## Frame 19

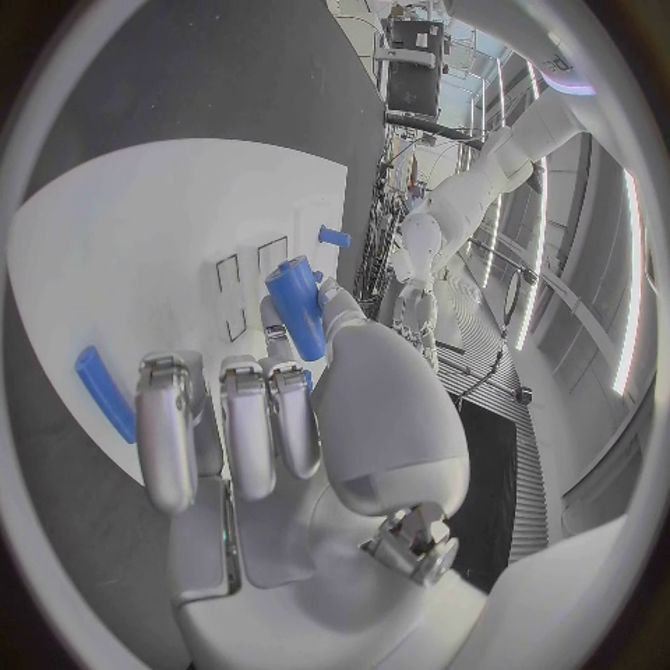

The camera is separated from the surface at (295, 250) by twenty-one centimetres.
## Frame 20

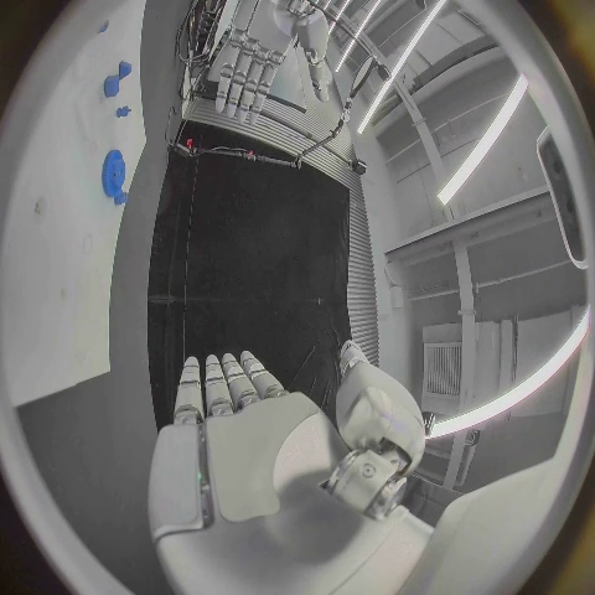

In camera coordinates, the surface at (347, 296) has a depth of one hundred forty-three centimetres.
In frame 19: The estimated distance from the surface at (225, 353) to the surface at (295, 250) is twelve centimetres.
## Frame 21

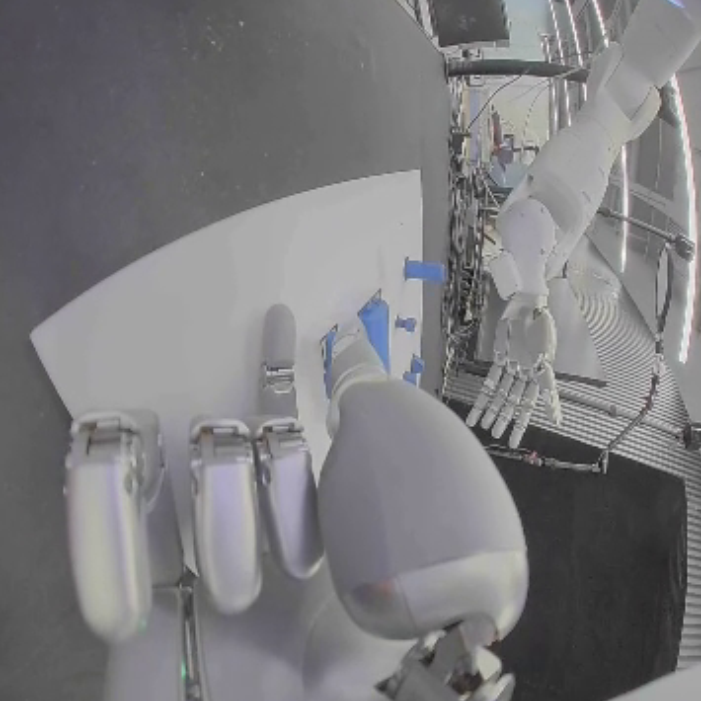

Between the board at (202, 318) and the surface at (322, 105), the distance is fourteen centimetres.
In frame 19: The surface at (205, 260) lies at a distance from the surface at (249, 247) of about four centimetres.
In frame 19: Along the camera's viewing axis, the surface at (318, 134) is eighteen centimetres out.
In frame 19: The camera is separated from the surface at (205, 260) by eleven centimetres.
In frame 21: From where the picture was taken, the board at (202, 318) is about ten centimetres away.
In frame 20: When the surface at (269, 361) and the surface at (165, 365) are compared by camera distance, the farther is the surface at (269, 361).
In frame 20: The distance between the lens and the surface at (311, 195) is one hundred seventeen centimetres.
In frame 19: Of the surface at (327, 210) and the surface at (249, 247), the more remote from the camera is the surface at (327, 210).
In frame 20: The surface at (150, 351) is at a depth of seventy-one centimetres.
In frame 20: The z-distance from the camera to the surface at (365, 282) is one hundred fifty-seven centimetres.
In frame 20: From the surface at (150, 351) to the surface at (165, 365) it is eleven centimetres.
